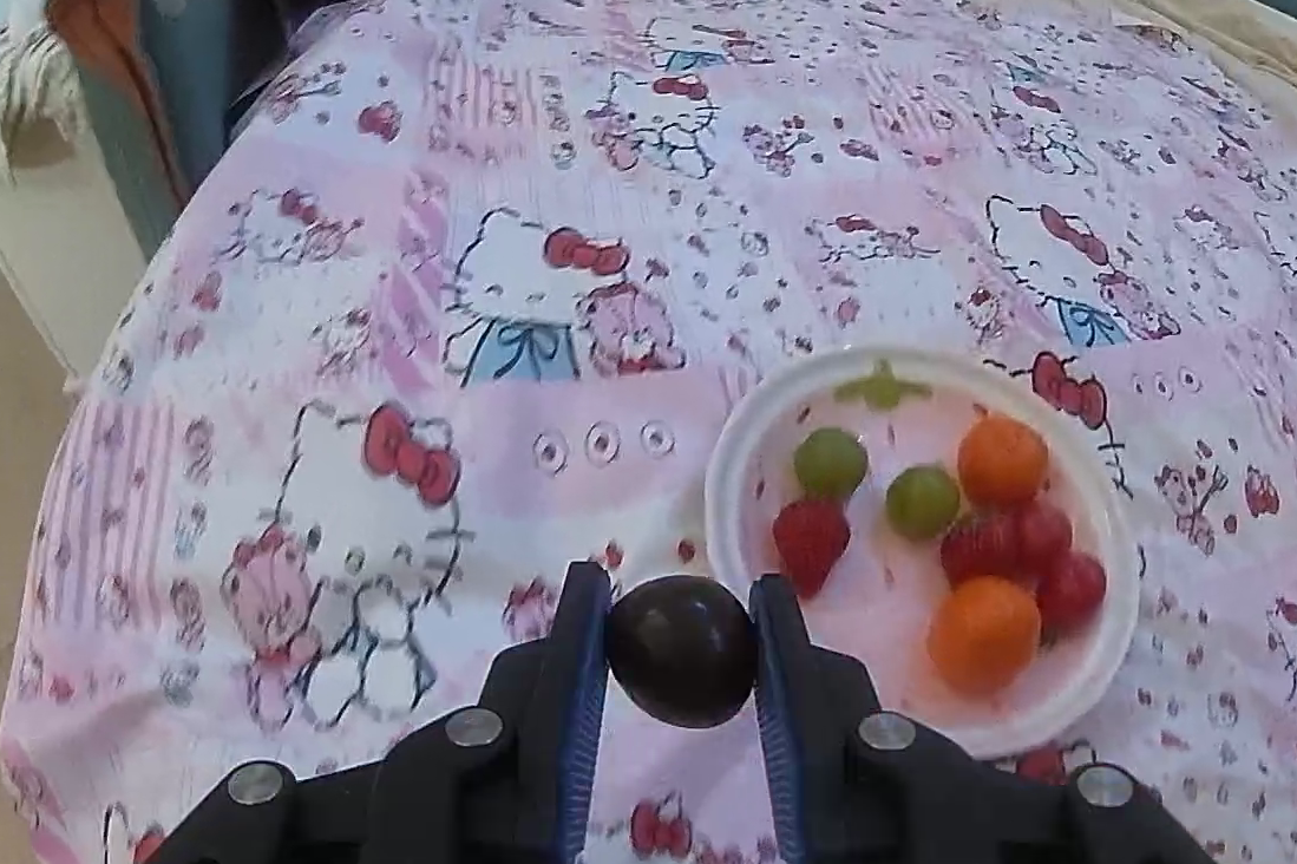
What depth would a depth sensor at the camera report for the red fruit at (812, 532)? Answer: 27.7 cm
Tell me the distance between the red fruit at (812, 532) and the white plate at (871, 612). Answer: 4.3 cm
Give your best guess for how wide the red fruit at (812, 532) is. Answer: 3.0 cm
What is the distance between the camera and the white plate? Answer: 27.9 cm
